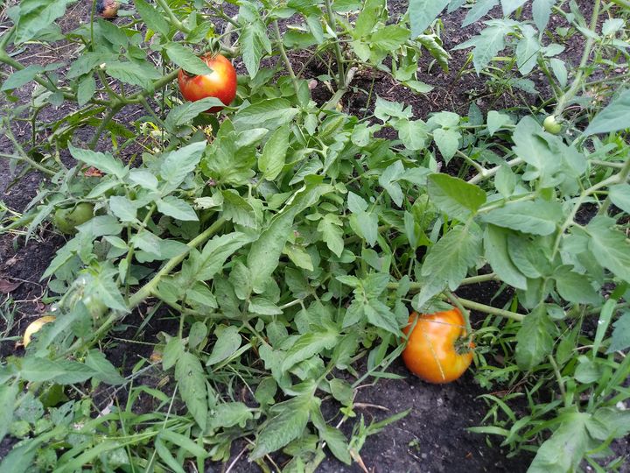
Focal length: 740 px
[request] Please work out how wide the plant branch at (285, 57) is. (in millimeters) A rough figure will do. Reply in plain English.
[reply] Something like 8 millimetres.
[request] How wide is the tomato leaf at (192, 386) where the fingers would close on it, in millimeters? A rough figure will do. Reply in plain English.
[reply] Roughly 28 millimetres.
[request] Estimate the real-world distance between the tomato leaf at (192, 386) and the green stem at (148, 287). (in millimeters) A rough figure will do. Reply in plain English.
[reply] Approximately 118 millimetres.
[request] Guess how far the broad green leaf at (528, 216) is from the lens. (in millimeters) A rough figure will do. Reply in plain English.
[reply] I'd say 695 millimetres.
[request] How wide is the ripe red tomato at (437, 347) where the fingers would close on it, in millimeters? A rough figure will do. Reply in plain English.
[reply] Around 78 millimetres, I'd say.
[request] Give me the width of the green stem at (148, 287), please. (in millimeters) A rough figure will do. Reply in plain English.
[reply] I'd put it at 11 millimetres.
